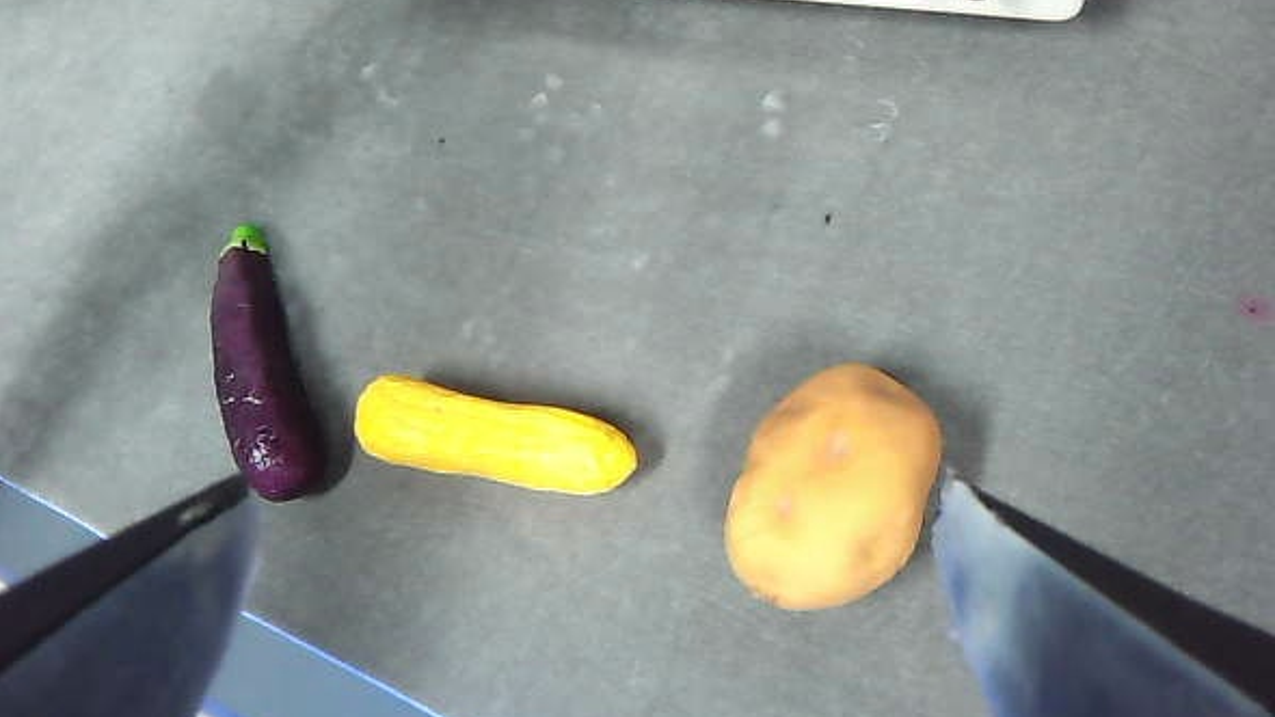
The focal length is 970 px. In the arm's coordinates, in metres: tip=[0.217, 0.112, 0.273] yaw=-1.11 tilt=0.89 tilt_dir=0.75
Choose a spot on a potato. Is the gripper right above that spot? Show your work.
Potato: at (830, 493)
Where the gripper would land: (830, 694)
Gap right in the picture ≈ 0.013 m
Gap up in the picture ≈ 0.058 m
Picture right, in the arm's axes = (cos(yaw), sin(yaw)) = (cos(-1.11), sin(-1.11)) = (0.445, -0.896)
Picture up, in the arm's axes = (-sin(yaw), cos(yaw)) = (0.896, 0.445)
Move = gap right * picture right + gap up * picture up = 0.013 * (0.445, -0.896) + 0.058 * (0.896, 0.445) = (0.058, 0.014) m
New position = tip + move = (0.217, 0.112) + (0.058, 0.014) = (0.275, 0.126) m
Distance to move = sqrt(0.058^2 + 0.014^2) = 0.060 m
Lined up (within 0.02 m)? 0.060 >= 0.02, so no
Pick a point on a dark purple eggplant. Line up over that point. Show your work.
Dark purple eggplant: at (264, 402)
Where the gripper would land: (830, 694)
Gap right in the picture ≈ -0.244 m
Gap up in the picture ≈ 0.130 m
Picture right, in the arm's axes = (cos(yaw), sin(yaw)) = (cos(-1.11), sin(-1.11)) = (0.445, -0.896)
Picture up, in the arm's axes = (-sin(yaw), cos(yaw)) = (0.896, 0.445)
Move = gap right * picture right + gap up * picture up = -0.244 * (0.445, -0.896) + 0.130 * (0.896, 0.445) = (0.008, 0.276) m
New position = tip + move = (0.217, 0.112) + (0.008, 0.276) = (0.225, 0.388) m
Distance to move = sqrt(0.008^2 + 0.276^2) = 0.276 m
Lined up before the move (within 0.02 m)? 0.276 >= 0.02, so no
